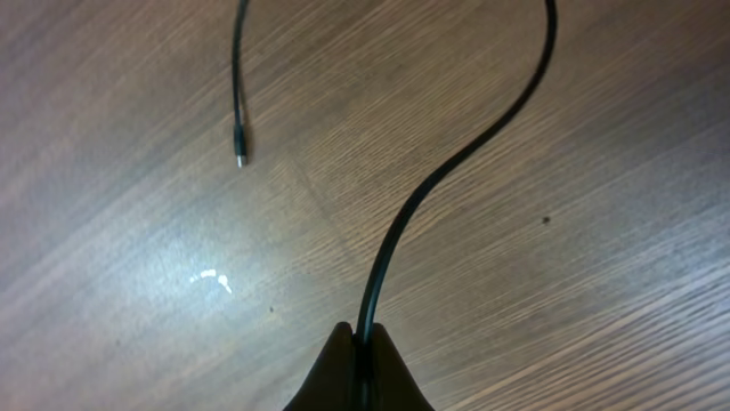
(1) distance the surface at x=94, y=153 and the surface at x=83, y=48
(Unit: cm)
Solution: Around 7.8 cm.
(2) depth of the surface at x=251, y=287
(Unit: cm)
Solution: Around 28.0 cm.
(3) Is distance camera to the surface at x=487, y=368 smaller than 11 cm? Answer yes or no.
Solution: no
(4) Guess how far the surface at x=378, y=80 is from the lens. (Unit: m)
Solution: About 0.247 m.
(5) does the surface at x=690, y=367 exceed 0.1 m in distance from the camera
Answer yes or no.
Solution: yes
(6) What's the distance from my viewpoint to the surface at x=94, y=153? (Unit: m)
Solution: About 0.285 m from the camera.
